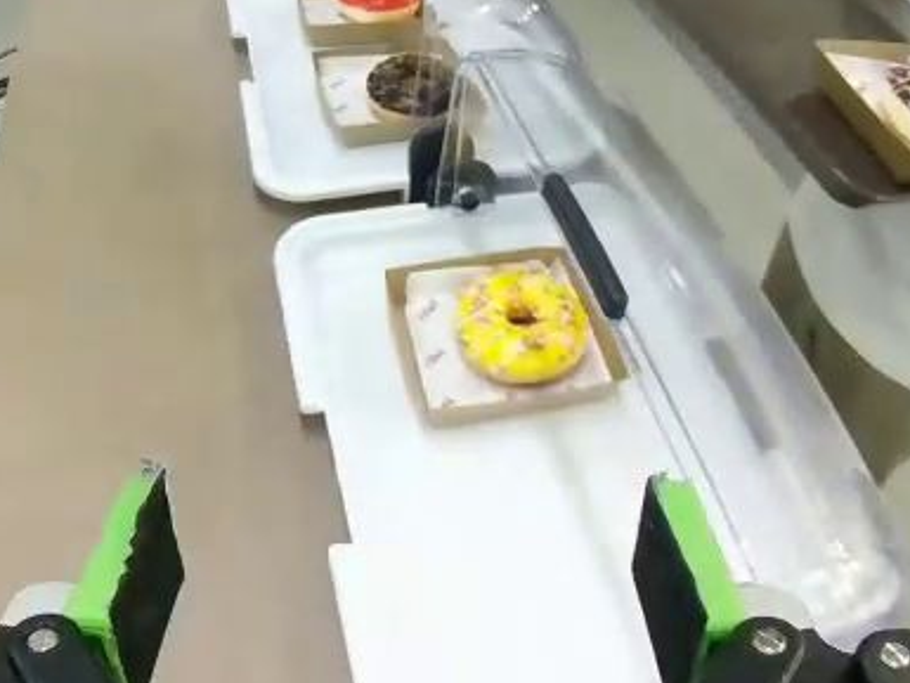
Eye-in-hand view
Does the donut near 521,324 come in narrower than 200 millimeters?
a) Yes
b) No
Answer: a) Yes
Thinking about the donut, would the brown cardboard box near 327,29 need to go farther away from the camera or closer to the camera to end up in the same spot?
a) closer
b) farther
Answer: a) closer
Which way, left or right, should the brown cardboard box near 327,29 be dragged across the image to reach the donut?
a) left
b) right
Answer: b) right
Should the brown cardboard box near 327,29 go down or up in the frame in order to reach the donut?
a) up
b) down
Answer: b) down
